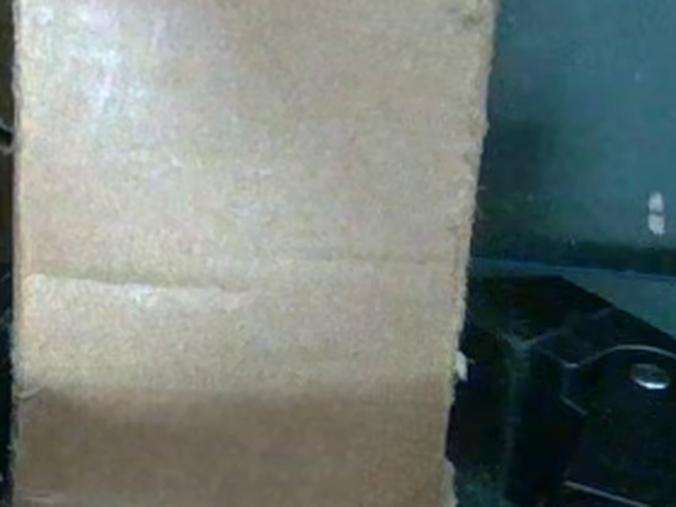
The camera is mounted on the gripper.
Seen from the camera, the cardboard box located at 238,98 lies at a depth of 122 mm.
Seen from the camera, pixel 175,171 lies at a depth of 122 mm.
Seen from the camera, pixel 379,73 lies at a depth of 123 mm.
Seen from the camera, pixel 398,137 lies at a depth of 125 mm.
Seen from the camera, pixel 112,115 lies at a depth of 120 mm.
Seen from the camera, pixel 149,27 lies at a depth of 118 mm.
